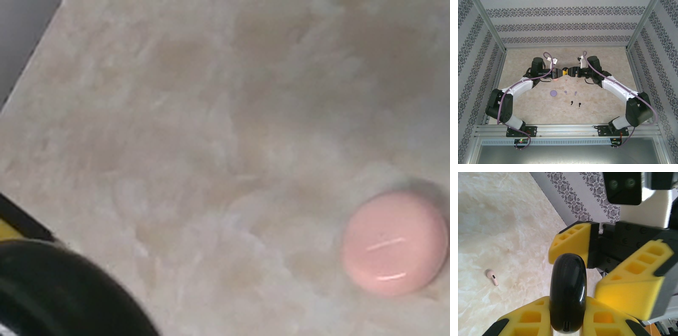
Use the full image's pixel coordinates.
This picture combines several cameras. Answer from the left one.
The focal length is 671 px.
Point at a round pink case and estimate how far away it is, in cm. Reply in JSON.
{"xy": [396, 243], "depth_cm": 29.7}
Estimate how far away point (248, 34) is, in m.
0.451
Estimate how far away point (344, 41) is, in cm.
39.0
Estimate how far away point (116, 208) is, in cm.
47.6
